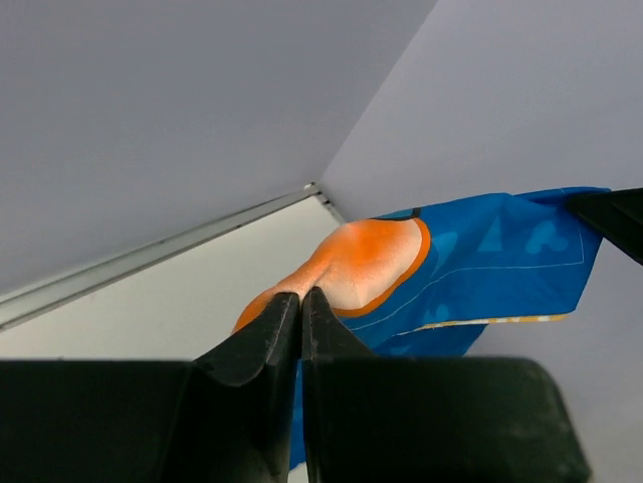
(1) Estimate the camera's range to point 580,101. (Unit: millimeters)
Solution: Roughly 564 mm from the viewpoint.
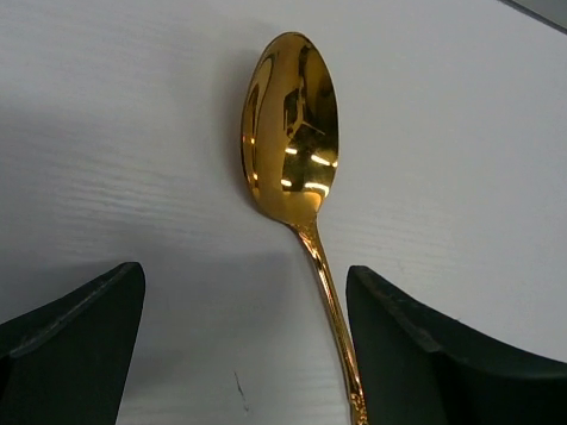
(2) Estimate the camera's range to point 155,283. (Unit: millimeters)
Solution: Roughly 153 mm from the viewpoint.
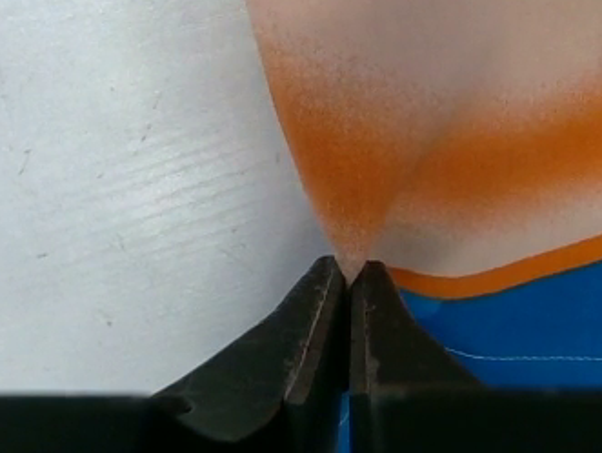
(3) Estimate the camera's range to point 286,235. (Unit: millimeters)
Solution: Roughly 191 mm from the viewpoint.
